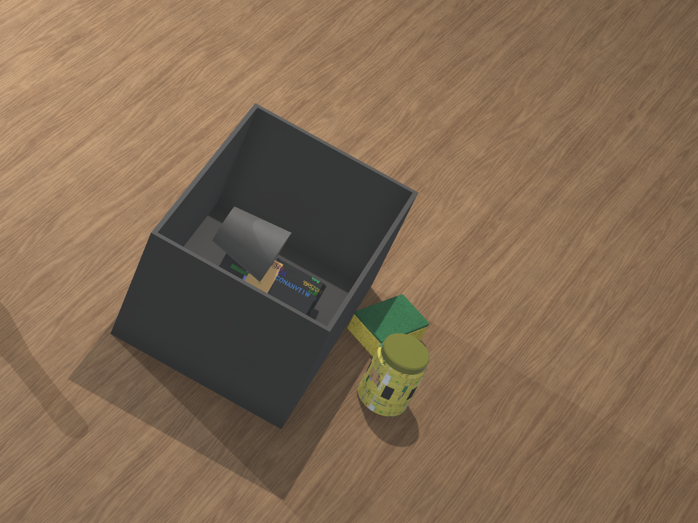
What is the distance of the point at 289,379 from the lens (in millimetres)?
3186

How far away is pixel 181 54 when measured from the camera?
3829 millimetres

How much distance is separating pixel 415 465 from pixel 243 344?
0.341 m

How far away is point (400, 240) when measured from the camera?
12.040 feet

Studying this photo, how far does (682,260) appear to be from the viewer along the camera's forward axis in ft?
12.840

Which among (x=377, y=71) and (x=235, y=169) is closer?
(x=235, y=169)

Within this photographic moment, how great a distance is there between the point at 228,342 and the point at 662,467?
0.785 metres

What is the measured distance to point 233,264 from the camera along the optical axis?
3.359 meters

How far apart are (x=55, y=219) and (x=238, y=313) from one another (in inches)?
16.63

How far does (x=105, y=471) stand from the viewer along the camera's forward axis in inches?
120.62

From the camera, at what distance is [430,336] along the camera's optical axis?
3519 millimetres

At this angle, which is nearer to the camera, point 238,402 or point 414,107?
point 238,402

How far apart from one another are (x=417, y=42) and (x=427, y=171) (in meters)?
0.385

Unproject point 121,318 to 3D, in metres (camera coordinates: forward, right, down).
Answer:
(3.241, -0.346, 0.087)

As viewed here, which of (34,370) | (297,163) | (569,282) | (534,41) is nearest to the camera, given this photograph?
(34,370)

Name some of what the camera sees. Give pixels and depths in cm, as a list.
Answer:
- jar (393,375): 328.1 cm
- cup (251,241): 327.2 cm

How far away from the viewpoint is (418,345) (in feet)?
10.885

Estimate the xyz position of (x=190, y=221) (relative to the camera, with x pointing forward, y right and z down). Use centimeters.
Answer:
(338.2, -25.2, -6.4)
